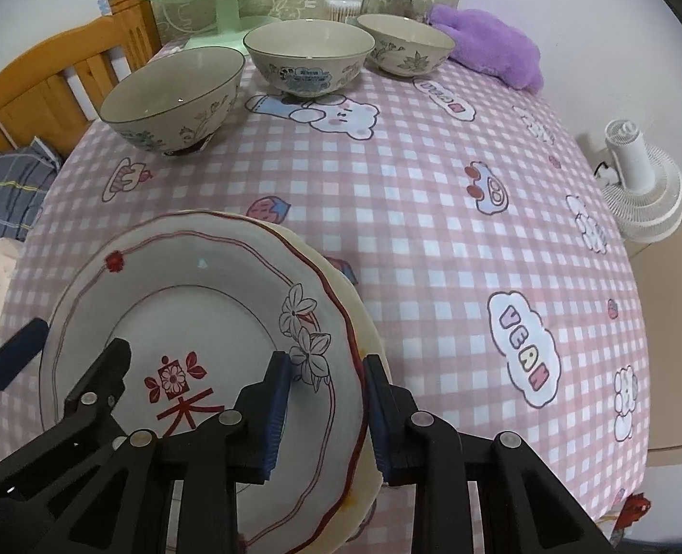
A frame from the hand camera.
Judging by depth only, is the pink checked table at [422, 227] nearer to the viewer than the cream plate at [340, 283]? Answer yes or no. no
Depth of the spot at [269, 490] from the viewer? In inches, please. Roughly 4.0 in from the viewpoint.
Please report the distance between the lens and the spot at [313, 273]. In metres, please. Maybe 0.119 m.
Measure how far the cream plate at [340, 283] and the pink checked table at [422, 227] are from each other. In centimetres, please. Roughly 12.1 cm.
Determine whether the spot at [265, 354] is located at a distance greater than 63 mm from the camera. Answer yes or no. yes
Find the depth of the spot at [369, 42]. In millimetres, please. Around 220 mm.
